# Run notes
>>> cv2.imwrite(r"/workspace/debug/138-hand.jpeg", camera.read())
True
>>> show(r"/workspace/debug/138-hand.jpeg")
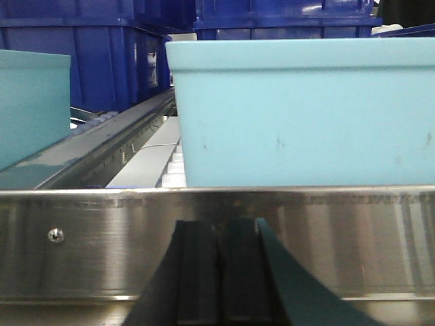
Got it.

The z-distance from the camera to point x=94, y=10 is 61.1 centimetres.
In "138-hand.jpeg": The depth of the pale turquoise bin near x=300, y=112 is 23.1 centimetres.
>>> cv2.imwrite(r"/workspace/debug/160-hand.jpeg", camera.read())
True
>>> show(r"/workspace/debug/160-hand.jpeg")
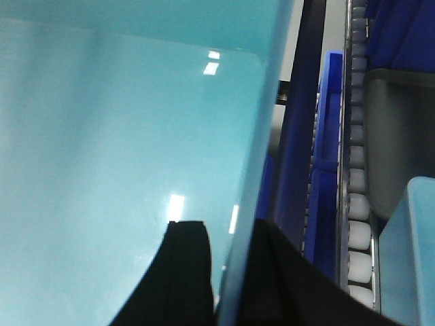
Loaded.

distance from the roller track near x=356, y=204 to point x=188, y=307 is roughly 39.2 centimetres
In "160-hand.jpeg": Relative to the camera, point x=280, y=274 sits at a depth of 8.2 centimetres.
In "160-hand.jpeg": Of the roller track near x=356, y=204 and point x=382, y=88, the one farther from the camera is point x=382, y=88.
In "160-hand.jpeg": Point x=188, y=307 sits 7.2 centimetres from the camera.
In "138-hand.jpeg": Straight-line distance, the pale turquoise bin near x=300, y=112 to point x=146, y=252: 14.0 centimetres.
